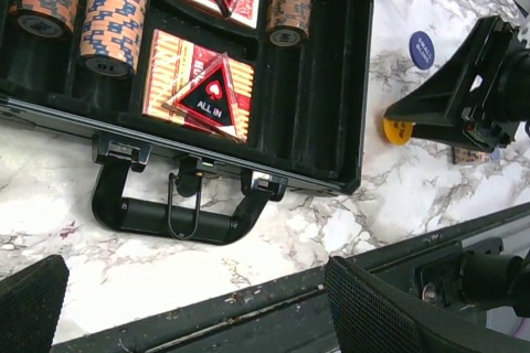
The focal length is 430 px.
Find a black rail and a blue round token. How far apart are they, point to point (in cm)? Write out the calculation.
Black rail: pixel (221, 327), depth ≈ 37.2 cm
Blue round token: pixel (422, 47), depth ≈ 53.6 cm
Gap in the image plane ≈ 39.6 cm
Depth gap = 53.6 - 37.2 = 16.4 cm
Total distance = sqrt(gap in the image plane^2 + depth gap^2) = sqrt(39.6^2 + 16.4^2) = 42.9 cm
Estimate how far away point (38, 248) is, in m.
0.294
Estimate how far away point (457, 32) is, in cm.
58.4
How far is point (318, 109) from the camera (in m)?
0.414
